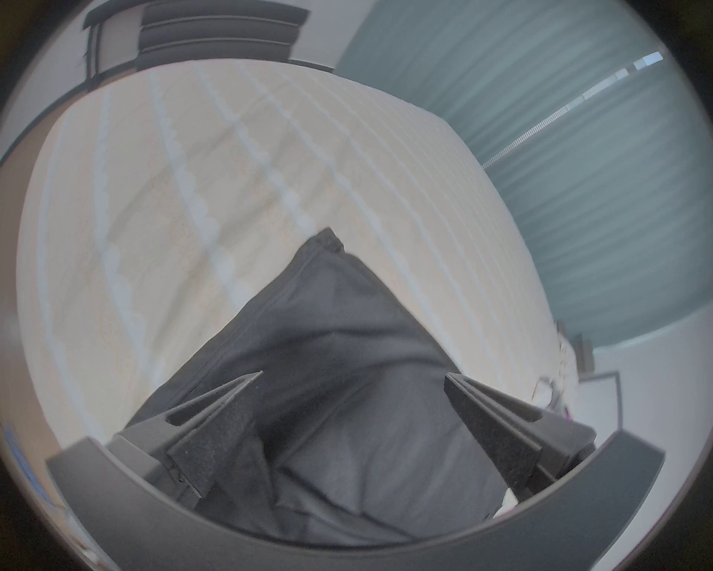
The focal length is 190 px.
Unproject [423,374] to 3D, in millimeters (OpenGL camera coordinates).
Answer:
(70, -91, -182)

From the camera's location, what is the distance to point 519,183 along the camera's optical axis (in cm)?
90.9

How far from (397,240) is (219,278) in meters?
0.186

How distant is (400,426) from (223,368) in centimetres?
15.4

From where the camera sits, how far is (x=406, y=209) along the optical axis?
25.7cm

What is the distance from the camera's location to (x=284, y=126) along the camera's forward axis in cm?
19.0

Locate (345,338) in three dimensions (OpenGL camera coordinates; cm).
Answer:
(-0.7, -4.1, -14.7)

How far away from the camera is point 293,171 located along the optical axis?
6.92 inches

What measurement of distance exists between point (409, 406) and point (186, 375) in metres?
0.183

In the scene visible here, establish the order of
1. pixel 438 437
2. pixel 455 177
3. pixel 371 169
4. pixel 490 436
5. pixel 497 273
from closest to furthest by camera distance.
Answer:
pixel 490 436
pixel 438 437
pixel 371 169
pixel 497 273
pixel 455 177

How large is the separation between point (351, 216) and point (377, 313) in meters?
0.105

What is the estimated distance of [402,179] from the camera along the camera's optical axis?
0.929ft

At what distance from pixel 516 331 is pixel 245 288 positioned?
55.3cm

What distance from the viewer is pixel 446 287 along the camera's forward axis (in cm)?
25.3

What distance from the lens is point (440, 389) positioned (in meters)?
0.188

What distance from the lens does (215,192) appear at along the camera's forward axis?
0.129 metres

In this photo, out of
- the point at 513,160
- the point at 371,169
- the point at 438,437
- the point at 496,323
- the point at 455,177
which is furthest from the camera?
the point at 513,160

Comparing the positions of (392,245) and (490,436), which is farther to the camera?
(392,245)

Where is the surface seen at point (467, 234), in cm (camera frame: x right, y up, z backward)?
(22.9, 10.6, -35.5)

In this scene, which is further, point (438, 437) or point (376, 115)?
point (376, 115)

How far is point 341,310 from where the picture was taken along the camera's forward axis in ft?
0.495

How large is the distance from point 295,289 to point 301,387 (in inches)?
2.78

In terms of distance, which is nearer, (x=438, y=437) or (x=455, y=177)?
(x=438, y=437)
